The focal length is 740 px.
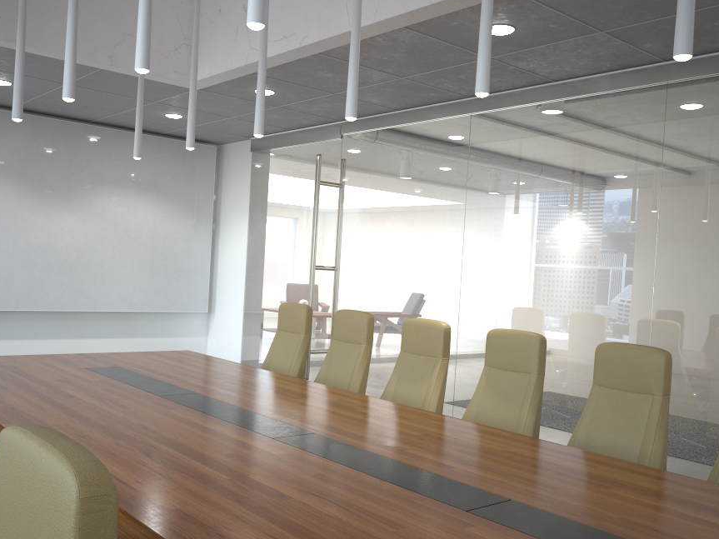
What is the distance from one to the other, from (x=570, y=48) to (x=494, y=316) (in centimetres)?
256

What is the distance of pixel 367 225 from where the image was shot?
27.9 feet

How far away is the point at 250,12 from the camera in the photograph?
279 centimetres

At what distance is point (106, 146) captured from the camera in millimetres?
9849

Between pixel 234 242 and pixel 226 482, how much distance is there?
8.15 m

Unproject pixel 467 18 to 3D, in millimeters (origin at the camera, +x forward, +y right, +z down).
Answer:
(5148, 745, -1726)

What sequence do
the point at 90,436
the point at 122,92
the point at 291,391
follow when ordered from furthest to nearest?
the point at 122,92
the point at 291,391
the point at 90,436

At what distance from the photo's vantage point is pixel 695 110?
5739 millimetres

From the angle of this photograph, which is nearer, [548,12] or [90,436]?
[90,436]

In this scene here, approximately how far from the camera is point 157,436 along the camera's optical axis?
3.44 metres

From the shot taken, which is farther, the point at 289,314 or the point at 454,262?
the point at 454,262

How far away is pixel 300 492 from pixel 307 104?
599 centimetres

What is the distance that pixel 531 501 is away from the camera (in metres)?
2.79

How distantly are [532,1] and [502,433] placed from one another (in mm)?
2727

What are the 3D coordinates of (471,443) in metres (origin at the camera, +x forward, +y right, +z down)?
(3.70, 0.56, 0.87)

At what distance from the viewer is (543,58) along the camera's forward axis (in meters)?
5.98

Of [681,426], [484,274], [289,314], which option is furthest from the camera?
[484,274]

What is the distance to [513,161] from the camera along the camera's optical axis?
700 centimetres

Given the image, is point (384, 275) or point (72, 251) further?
point (72, 251)

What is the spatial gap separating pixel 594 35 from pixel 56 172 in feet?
22.7

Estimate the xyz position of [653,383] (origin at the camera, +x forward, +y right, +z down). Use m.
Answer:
(4.03, 1.59, 0.62)

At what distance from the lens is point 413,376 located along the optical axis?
5.32 m

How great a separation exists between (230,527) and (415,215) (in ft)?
19.3
